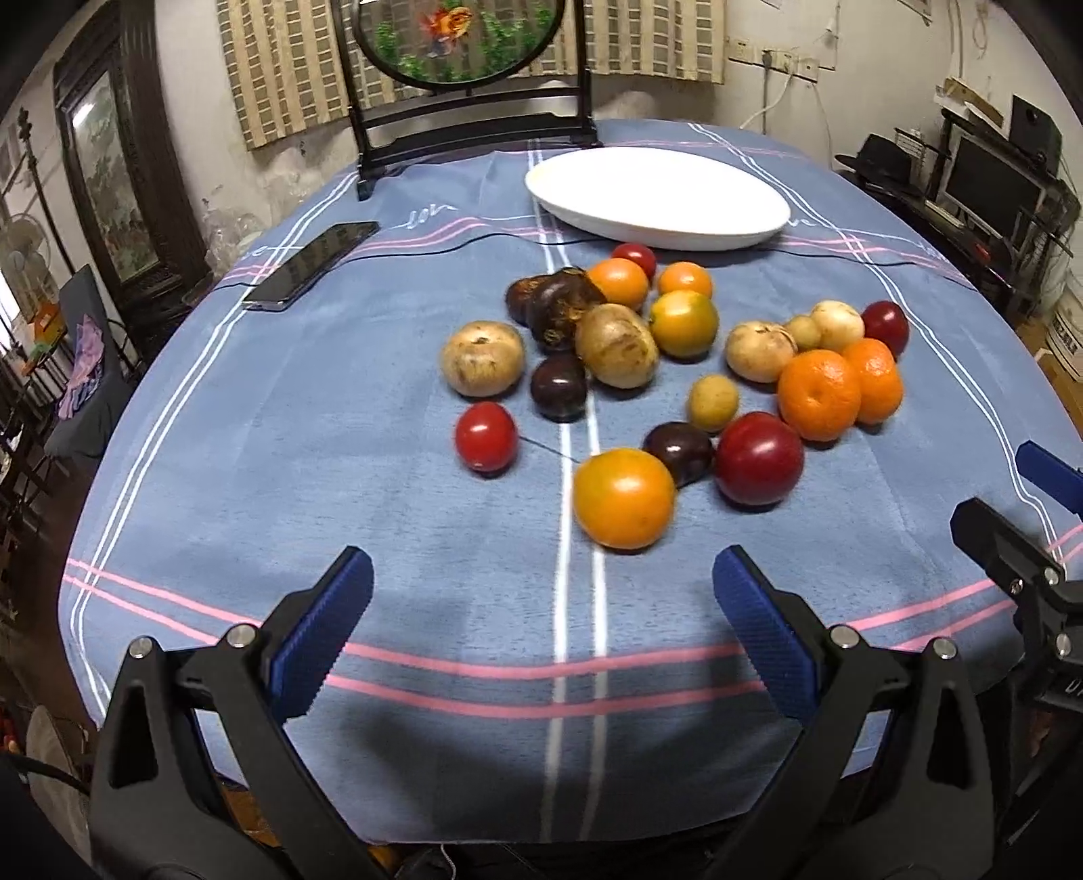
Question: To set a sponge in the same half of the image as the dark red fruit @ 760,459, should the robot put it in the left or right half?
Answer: right

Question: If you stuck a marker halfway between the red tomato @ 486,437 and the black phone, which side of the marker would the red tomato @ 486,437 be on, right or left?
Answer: right

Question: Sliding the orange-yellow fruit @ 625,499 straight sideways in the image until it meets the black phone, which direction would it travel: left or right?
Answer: left

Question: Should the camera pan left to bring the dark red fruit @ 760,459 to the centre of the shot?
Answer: no

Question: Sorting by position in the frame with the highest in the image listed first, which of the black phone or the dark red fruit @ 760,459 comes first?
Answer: the black phone

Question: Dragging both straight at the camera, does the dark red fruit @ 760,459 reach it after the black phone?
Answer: no

